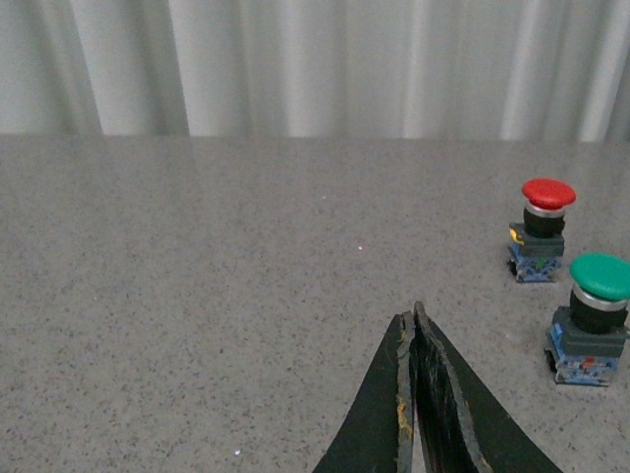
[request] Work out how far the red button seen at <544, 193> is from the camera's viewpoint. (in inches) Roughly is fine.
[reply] Estimated at 13in.
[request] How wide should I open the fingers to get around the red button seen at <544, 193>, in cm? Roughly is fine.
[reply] About 4cm across.
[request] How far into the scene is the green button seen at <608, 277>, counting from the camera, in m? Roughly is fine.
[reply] Approximately 0.25m.
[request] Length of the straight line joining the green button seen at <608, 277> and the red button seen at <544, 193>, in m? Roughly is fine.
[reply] Roughly 0.10m in a straight line.
